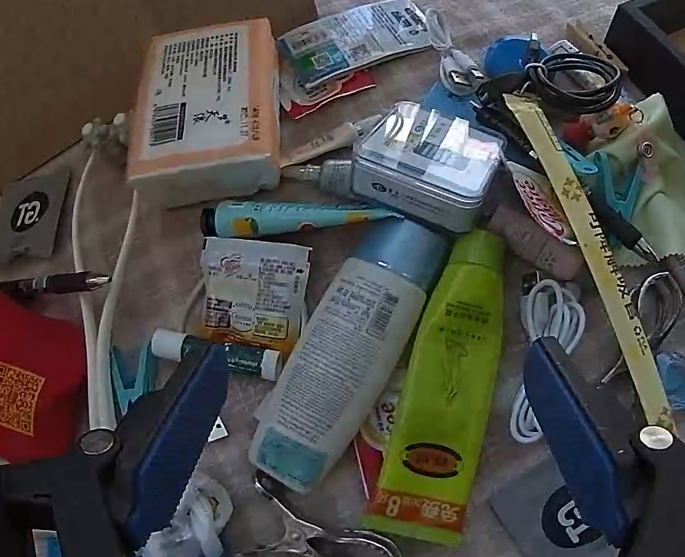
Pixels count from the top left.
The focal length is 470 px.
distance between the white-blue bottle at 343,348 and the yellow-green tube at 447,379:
0.05 metres
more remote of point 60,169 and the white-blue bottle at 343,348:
point 60,169
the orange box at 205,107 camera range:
0.25 metres
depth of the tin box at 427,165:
0.24 metres
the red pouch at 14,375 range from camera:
0.22 metres
